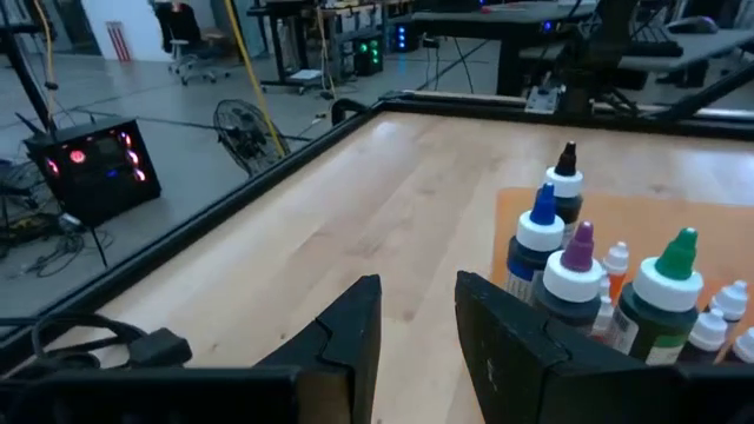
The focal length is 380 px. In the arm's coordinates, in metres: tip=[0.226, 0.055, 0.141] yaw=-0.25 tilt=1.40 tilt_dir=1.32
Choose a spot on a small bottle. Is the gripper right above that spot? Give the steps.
Small bottle: at (708, 339)
Spot straight below the gripper: below the picture
Gap right in the picture ~ 0.189 m
Gap up in the picture ~ 0.077 m
Picture right, in the arm's axes = (cos(yaw), sin(yaw)) = (cos(-0.25), sin(-0.25)) = (0.969, -0.247)
Picture up, in the arm's axes = (-sin(yaw), cos(yaw)) = (0.247, 0.969)
Move = gap right * picture right + gap up * picture up = 0.189 * (0.969, -0.247) + 0.077 * (0.247, 0.969) = (0.202, 0.028) m
Goal = tip + move = (0.226, 0.055) + (0.202, 0.028) = (0.428, 0.083) m
Length of the move = sqrt(0.202**2 + 0.028**2) = 0.204 m
Lined up (within 0.02 m)? 0.204 >= 0.02, so no
